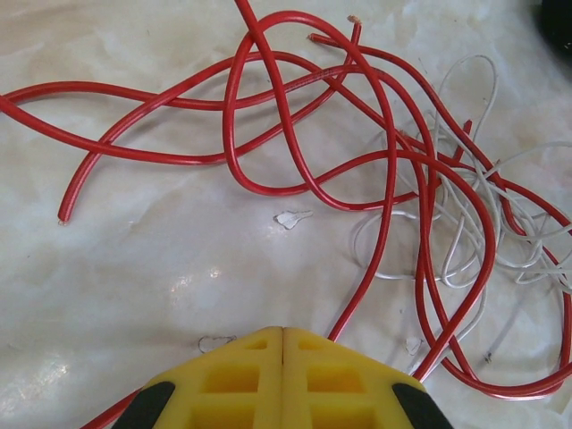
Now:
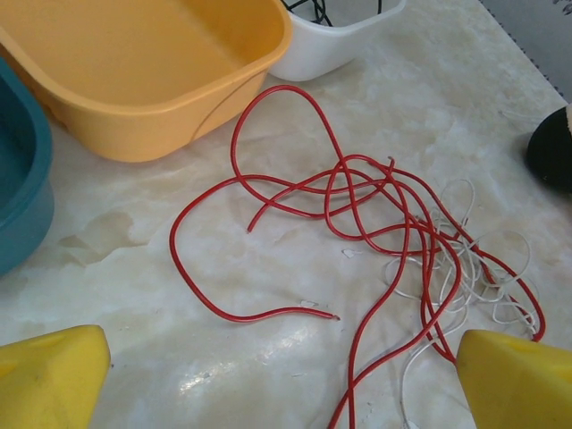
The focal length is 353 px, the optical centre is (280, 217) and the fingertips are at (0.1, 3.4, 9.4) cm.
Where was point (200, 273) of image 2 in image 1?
out of view
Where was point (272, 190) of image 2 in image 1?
[108, 116]
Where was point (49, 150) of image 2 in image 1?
out of view
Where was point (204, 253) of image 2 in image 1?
out of view
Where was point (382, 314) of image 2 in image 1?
[356, 319]
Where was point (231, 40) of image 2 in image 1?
out of view
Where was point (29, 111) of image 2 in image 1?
out of view
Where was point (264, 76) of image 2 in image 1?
out of view
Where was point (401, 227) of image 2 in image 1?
[381, 156]
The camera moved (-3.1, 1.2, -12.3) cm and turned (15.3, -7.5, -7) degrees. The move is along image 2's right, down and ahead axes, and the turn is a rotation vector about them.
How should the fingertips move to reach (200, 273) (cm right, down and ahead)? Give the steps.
In image 1: out of view, so can't triangulate
Depth by eye ≈ 20.9 cm
Right of the camera = (x − centre x) × depth / focal length = (200 − 280) × 20.9 / 353 = -4.7 cm
Down from the camera = (y − centre y) × depth / focal length = (273 − 217) × 20.9 / 353 = 3.3 cm
Offset = (right, down, depth) − fingertips = (-4.7, 3.3, 20.9) − (0.1, 3.4, 9.4) = (-4.8, -0.1, 11.5) cm
Between the fingers? no
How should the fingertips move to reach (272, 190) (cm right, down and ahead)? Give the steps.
In image 1: (108, 116)
Lens distortion: small
With the camera's turn undone = (108, 116) rotated by (-15.3, 7.5, 7) degrees = (175, 200)
Parallax in x = 175 − 272 = -97 px
Pixels from centre = 175 − 280 = -105 px
Depth = (focal length × move right − pixels from centre × move ahead) / parallax = (353 × (-3.1) − (-105) × (-12.3)) / (-97) = (-1094.3 − 1291.5) / (-97) = -2385.8 / (-97) = 24.6 cm
Right of the camera = (x − centre x) × depth / focal length = (272 − 280) × 24.6 / 353 = -0.6 cm
Down from the camera = (y − centre y) × depth / focal length = (190 − 217) × 24.6 / 353 = -1.9 cm
Offset = (right, down, depth) − fingertips = (-0.6, -1.9, 24.6) − (0.1, 3.4, 9.4) = (-0.7, -5.3, 15.2) cm
Between the fingers? no
